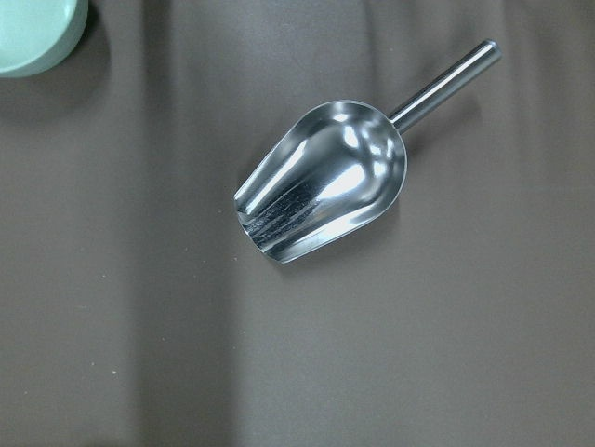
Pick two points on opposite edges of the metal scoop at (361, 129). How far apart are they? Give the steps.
Physical span ≈ 7.8 cm
Edge pixels: (333, 101), (404, 173)
Span in pixels = √((404 − 333)² + (173 − 101)²) = 101 px
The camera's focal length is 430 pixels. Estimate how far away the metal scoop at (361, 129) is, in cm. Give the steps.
Depth = focal length × physical span / span in pixels = 430 × 7.8 / 101 = 33.2 cm
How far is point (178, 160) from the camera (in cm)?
37.3
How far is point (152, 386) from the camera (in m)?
0.369
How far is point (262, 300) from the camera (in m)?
0.370
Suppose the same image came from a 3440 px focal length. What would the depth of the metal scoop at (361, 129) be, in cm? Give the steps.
Depth = focal length × physical span / span in pixels = 3440 × 7.8 / 101 = 265.7 cm
